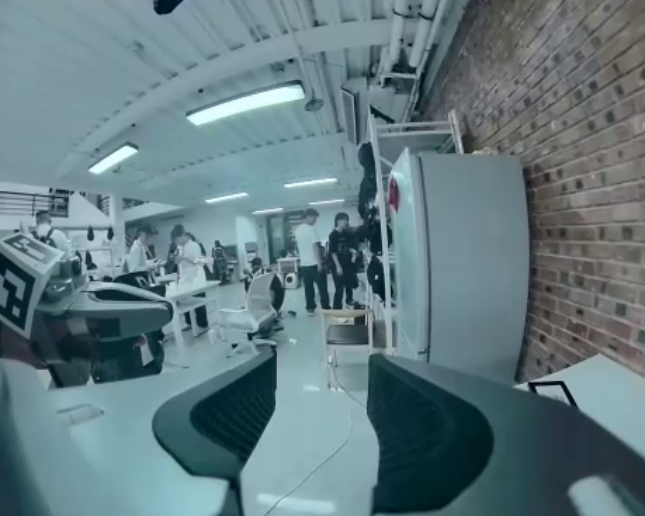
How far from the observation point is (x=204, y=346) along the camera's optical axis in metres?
2.309

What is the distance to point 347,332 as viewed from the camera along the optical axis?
5.527 ft

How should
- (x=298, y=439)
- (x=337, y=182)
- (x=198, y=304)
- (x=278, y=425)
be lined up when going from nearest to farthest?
1. (x=298, y=439)
2. (x=278, y=425)
3. (x=198, y=304)
4. (x=337, y=182)

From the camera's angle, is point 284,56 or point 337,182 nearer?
point 284,56

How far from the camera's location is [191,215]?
3.943m

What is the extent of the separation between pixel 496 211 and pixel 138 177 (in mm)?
5279

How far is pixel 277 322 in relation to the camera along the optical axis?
3.016 m

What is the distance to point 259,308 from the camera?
213.5cm

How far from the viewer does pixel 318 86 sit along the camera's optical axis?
1964 millimetres

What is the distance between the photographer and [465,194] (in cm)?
72.9

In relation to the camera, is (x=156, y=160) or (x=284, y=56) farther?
(x=156, y=160)

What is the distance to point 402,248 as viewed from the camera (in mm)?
1026

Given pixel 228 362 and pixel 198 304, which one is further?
pixel 198 304

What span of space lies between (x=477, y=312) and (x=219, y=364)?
7.290 ft

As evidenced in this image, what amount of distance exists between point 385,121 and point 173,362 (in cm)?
331.6

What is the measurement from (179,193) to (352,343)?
4619mm

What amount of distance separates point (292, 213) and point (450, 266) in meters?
3.449

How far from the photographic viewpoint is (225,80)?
166.5 centimetres

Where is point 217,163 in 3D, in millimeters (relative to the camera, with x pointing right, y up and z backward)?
(-1920, 1696, -3437)

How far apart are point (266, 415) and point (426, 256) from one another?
32.27 inches

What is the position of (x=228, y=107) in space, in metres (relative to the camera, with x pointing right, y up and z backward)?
(-0.879, 1.384, -1.621)

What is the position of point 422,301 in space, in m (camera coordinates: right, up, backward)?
(0.397, -0.176, -0.794)

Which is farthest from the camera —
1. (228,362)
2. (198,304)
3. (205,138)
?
(205,138)
